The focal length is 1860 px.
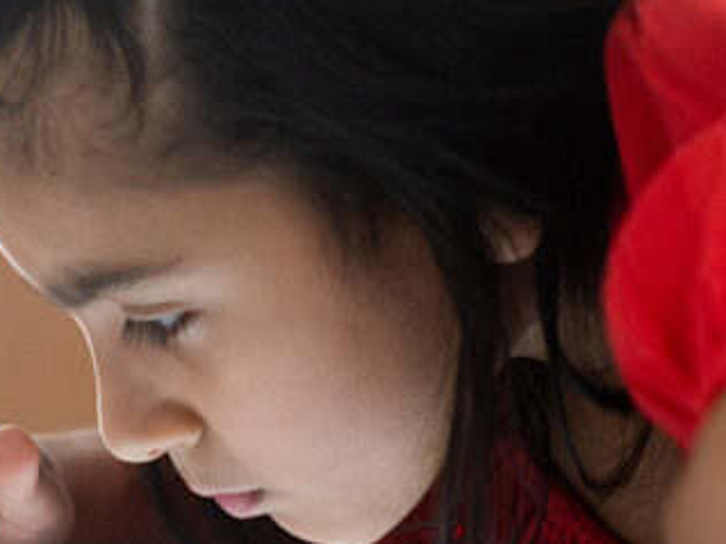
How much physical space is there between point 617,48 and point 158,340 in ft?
0.66

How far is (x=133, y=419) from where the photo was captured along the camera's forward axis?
644 mm

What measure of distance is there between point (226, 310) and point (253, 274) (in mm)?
18

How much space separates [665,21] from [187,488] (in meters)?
0.37

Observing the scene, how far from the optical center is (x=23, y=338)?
1.25 meters

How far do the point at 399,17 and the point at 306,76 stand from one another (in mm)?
34

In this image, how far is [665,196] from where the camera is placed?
0.42 m

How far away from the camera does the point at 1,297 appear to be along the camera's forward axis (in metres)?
1.25

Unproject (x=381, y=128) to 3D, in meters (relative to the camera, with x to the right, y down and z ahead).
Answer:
(0.01, -0.04, 0.58)

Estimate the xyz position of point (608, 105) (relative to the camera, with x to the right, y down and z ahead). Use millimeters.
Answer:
(79, -53, 595)

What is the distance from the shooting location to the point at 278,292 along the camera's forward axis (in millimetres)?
605

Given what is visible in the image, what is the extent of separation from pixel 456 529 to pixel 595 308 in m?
0.12

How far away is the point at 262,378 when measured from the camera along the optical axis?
630 millimetres

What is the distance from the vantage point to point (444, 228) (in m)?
0.60

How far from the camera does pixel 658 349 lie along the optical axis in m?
0.42

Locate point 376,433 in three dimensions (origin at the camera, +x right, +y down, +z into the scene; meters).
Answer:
(0.00, 0.06, 0.66)

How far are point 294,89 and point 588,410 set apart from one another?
0.62ft

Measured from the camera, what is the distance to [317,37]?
57 centimetres
